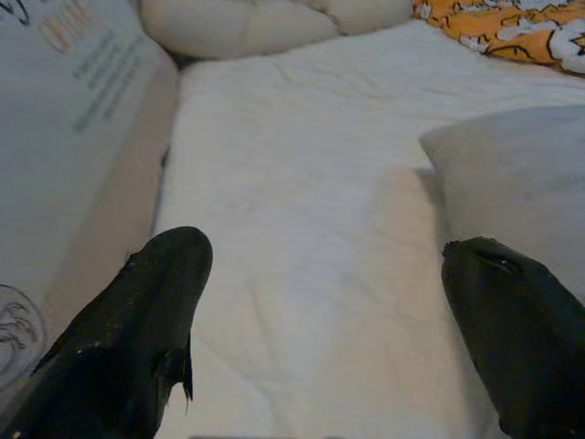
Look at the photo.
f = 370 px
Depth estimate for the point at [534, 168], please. approx. 12.7 inches
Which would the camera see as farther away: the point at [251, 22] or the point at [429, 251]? the point at [251, 22]
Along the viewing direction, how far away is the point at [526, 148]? approx. 13.6 inches
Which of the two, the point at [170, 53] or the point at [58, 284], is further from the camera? the point at [170, 53]
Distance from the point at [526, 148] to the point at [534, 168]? approx. 1.3 inches
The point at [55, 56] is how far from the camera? approx. 17.4 inches
